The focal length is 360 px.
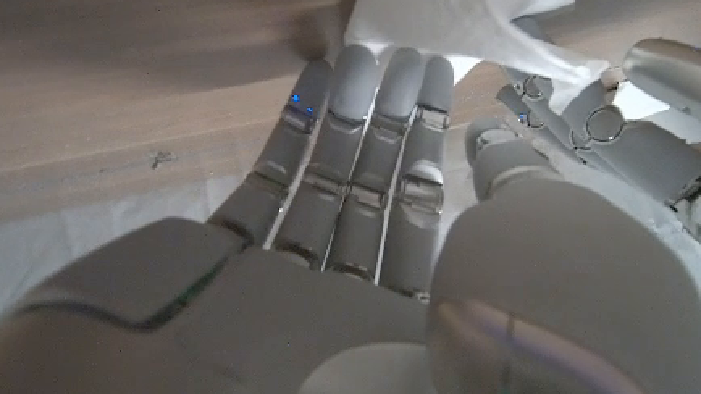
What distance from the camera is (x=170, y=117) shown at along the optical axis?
0.193m

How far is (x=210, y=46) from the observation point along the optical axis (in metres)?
0.120

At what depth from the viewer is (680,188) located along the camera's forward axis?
0.432ft

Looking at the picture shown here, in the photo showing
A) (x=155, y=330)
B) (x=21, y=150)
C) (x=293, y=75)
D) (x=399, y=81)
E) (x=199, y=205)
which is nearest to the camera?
(x=155, y=330)

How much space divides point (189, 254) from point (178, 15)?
0.208 feet

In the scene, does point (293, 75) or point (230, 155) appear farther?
point (230, 155)

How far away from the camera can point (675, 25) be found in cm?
23.4

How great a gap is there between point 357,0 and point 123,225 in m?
0.566

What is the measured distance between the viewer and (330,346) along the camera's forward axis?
61 mm

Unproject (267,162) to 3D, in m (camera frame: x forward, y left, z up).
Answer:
(0.112, 0.025, 0.010)

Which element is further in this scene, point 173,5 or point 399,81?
point 399,81

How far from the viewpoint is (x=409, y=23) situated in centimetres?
11.5

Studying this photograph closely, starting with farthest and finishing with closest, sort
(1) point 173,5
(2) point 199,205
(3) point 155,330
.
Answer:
(2) point 199,205
(1) point 173,5
(3) point 155,330

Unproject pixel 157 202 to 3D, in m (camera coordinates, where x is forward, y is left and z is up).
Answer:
(0.561, 0.288, -0.007)

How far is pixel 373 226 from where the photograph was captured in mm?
110

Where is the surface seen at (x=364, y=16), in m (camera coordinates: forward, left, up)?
(0.115, -0.005, 0.054)

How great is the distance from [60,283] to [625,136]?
183 mm

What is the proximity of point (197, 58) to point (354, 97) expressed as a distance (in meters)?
0.058

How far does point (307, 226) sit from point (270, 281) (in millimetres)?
35

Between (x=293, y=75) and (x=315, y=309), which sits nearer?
(x=315, y=309)

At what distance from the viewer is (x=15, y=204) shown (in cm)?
38.9

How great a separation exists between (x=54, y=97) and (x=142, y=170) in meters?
0.237

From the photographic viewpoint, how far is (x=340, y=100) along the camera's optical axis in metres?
0.118
